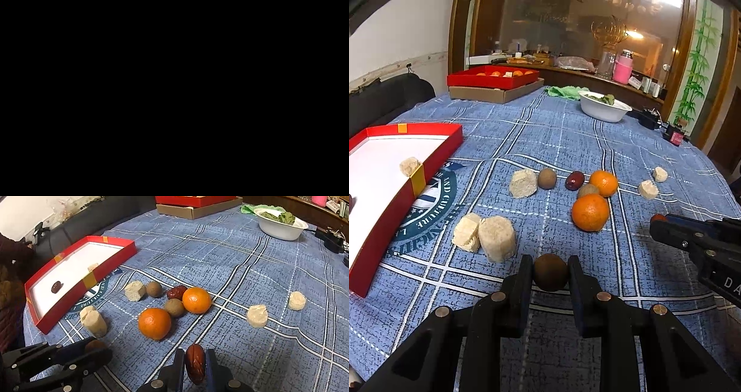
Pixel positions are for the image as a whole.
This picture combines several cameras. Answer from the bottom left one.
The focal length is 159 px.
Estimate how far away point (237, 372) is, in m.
0.137
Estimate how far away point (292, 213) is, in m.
0.533
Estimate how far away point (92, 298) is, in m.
0.229
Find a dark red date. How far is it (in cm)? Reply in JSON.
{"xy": [195, 366], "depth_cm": 11.3}
